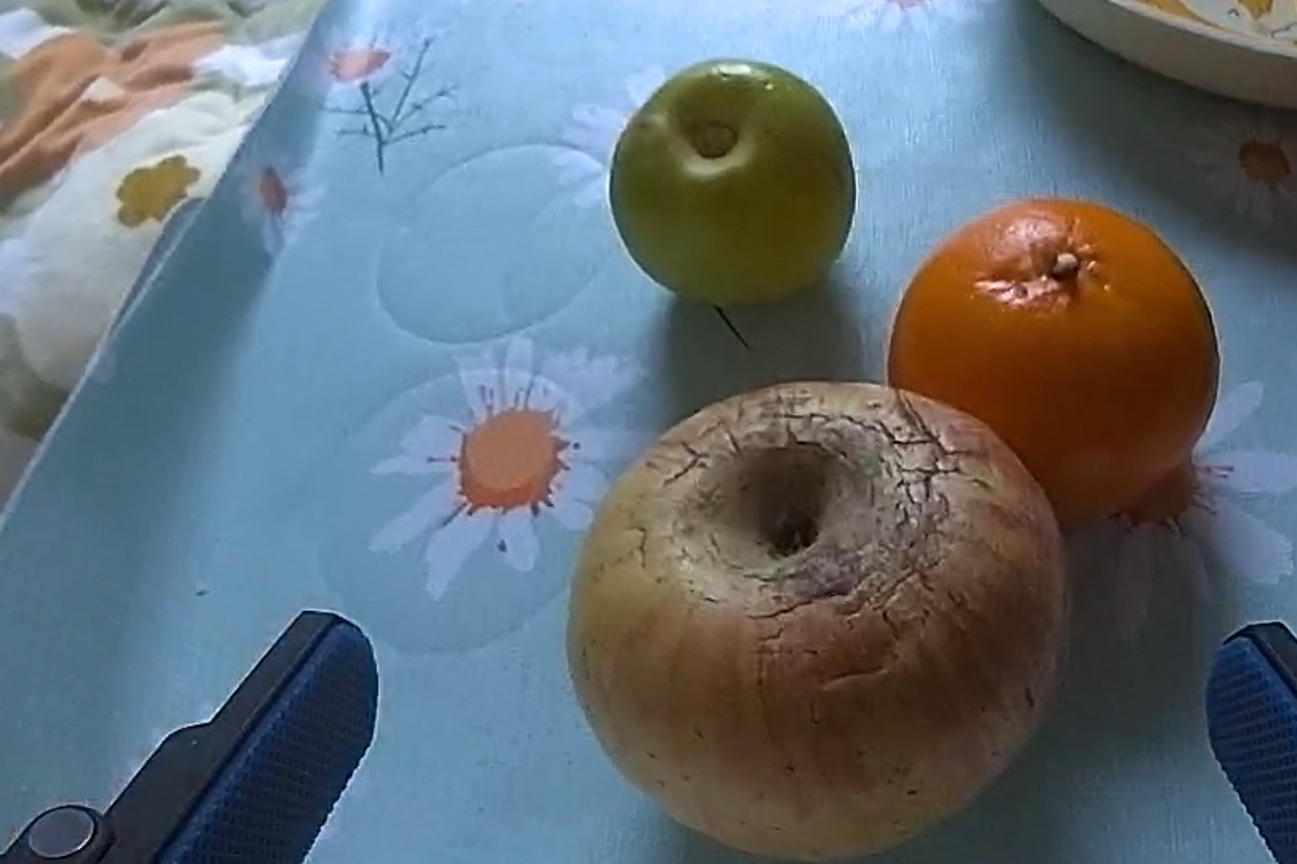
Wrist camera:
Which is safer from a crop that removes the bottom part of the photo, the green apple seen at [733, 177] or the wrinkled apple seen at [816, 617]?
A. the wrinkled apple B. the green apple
B.
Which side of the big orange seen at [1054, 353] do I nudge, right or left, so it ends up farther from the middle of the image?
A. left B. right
A.
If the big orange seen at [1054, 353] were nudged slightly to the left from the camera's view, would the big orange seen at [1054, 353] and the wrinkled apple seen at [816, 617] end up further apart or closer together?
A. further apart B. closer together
B.
